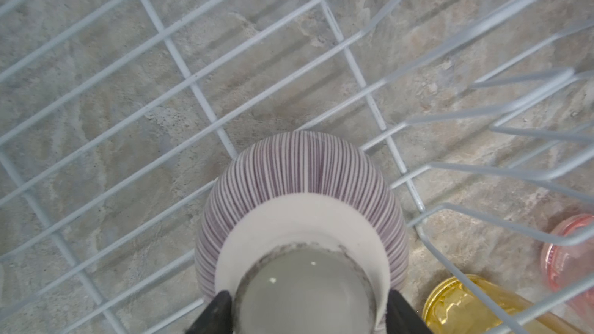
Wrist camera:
In the gripper's camera frame, the direction toward the upturned bowl at pixel (305, 177) is up.
To be level with the upturned bowl at pixel (305, 177), the gripper must still advance 31 millimetres.
